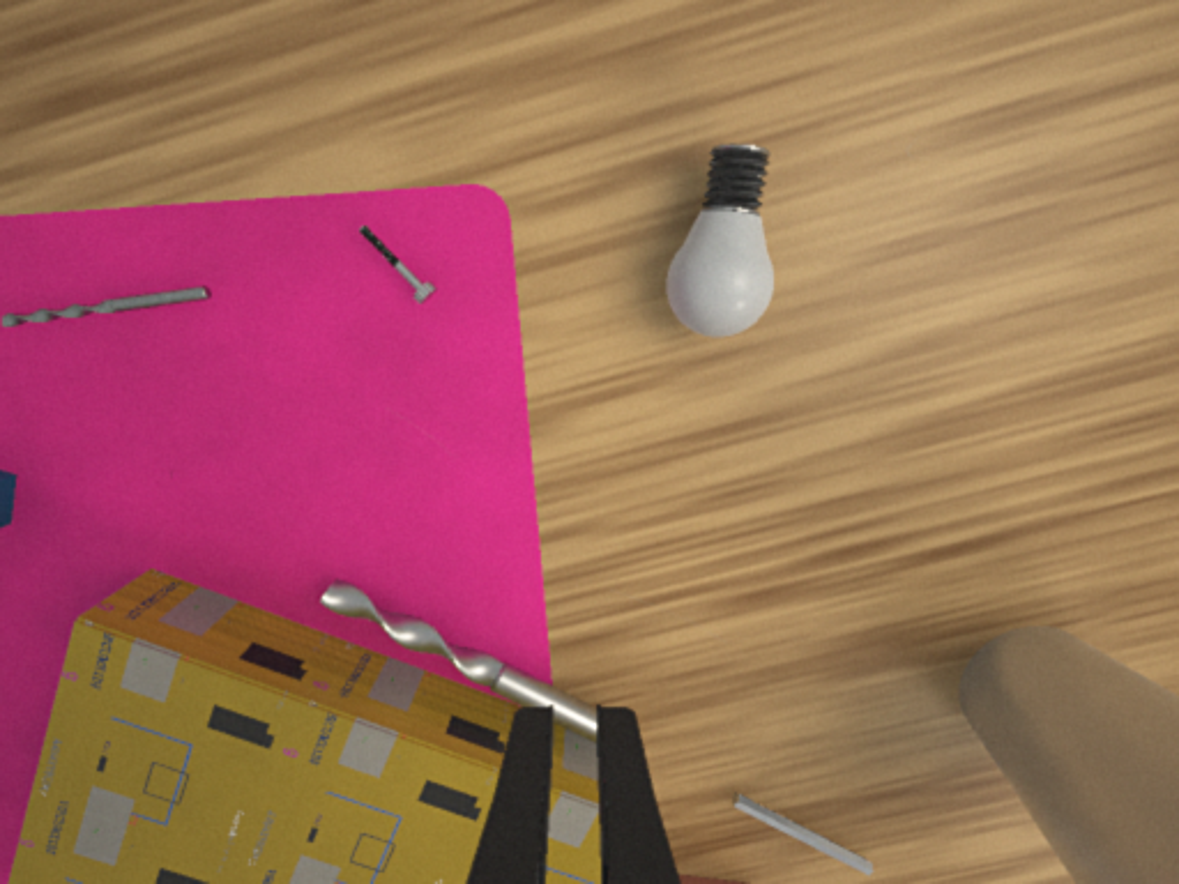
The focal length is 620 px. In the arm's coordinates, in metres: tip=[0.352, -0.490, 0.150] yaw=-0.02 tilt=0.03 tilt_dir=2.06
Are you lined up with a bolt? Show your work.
Bolt: pixel (401, 268)
Where the gripper would land: (582, 494)
Offset right in the image ≈ -0.056 m
Offset up in the image ≈ 0.074 m
Image right, in the arm's axes = (cos(yaw), sin(yaw)) = (cos(-0.02), sin(-0.02)) = (1.000, -0.020)
Image up, in the arm's axes = (-sin(yaw), cos(yaw)) = (0.020, 1.000)
Move = offset right × image right + offset up × image up = -0.056 × (1.000, -0.020) + 0.074 × (0.020, 1.000) = (-0.055, 0.075) m
Target = tip + move = (0.352, -0.490) + (-0.055, 0.075) = (0.297, -0.415) m
Distance to move = √((-0.055)² + 0.075²) = 0.093 m
Lined up (within 0.02 m)? 0.093 ≥ 0.02, so no
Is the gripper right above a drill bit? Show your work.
Drill bit: pixel (466, 657)
Where the gripper would land: (582, 494)
Offset right in the image ≈ -0.041 m
Offset up in the image ≈ -0.060 m
Image right, in the arm's axes = (cos(yaw), sin(yaw)) = (cos(-0.02), sin(-0.02)) = (1.000, -0.020)
Image up, in the arm's axes = (-sin(yaw), cos(yaw)) = (0.020, 1.000)
Move = offset right × image right + offset up × image up = -0.041 × (1.000, -0.020) + (-0.060) × (0.020, 1.000) = (-0.042, -0.059) m
Target = tip + move = (0.352, -0.490) + (-0.042, -0.059) = (0.310, -0.549) m
Distance to move = √((-0.042)² + (-0.059)²) = 0.072 m
Lined up (within 0.02 m)? 0.072 ≥ 0.02, so no
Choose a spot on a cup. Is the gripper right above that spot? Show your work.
Cup: pixel (1081, 751)
Where the gripper would land: (582, 494)
Offset right in the image ≈ 0.142 m
Offset up in the image ≈ -0.055 m
Image right, in the arm's axes = (cos(yaw), sin(yaw)) = (cos(-0.02), sin(-0.02)) = (1.000, -0.020)
Image up, in the arm's axes = (-sin(yaw), cos(yaw)) = (0.020, 1.000)
Move = offset right × image right + offset up × image up = 0.142 × (1.000, -0.020) + (-0.055) × (0.020, 1.000) = (0.141, -0.058) m
Target = tip + move = (0.352, -0.490) + (0.141, -0.058) = (0.493, -0.548) m
Distance to move = √(0.141² + (-0.058)²) = 0.152 m
Lined up (within 0.02 m)? 0.152 ≥ 0.02, so no
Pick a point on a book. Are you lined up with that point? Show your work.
Book: pixel (270, 756)
Where the gripper would land: (582, 494)
Offset right in the image ≈ -0.099 m
Offset up in the image ≈ -0.079 m
Image right, in the arm's axes = (cos(yaw), sin(yaw)) = (cos(-0.02), sin(-0.02)) = (1.000, -0.020)
Image up, in the arm's axes = (-sin(yaw), cos(yaw)) = (0.020, 1.000)
Move = offset right × image right + offset up × image up = -0.099 × (1.000, -0.020) + (-0.079) × (0.020, 1.000) = (-0.101, -0.077) m
Target = tip + move = (0.352, -0.490) + (-0.101, -0.077) = (0.251, -0.567) m
Distance to move = √((-0.101)² + (-0.077)²) = 0.127 m
Lined up (within 0.02 m)? 0.127 ≥ 0.02, so no
